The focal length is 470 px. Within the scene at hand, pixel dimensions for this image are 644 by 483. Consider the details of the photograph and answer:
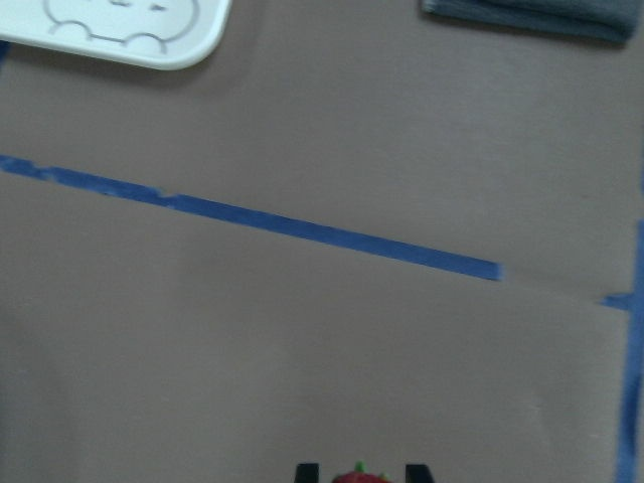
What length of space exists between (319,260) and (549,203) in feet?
0.420

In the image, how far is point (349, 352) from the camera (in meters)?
0.241

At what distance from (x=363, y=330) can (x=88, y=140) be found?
19.7cm

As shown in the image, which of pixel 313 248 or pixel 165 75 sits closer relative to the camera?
pixel 313 248

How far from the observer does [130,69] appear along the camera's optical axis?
285 millimetres

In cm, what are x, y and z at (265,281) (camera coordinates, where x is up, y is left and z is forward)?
(-2.2, 3.1, 25.2)

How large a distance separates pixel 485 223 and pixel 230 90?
0.544 ft

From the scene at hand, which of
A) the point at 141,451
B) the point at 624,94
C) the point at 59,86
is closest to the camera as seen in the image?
the point at 141,451

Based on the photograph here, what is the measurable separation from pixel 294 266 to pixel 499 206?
0.380 ft

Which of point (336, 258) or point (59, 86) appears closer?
point (336, 258)

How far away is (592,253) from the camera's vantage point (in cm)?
24.4

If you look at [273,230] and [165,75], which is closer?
[273,230]

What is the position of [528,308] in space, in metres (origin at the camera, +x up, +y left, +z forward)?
(-0.035, -0.106, 0.240)

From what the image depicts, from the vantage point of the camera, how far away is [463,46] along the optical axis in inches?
10.77

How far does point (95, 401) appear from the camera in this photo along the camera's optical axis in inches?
9.63

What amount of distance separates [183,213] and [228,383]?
97mm

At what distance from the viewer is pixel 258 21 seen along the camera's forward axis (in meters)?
0.286

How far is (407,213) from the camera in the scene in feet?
0.836

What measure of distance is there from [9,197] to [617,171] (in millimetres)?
346

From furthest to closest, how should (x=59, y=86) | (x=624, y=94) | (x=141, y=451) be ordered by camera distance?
1. (x=59, y=86)
2. (x=624, y=94)
3. (x=141, y=451)

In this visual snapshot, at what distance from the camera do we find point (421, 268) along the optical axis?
0.814ft

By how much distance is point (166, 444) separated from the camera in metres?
0.238

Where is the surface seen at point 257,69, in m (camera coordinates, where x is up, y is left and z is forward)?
(0.102, 0.040, 0.279)
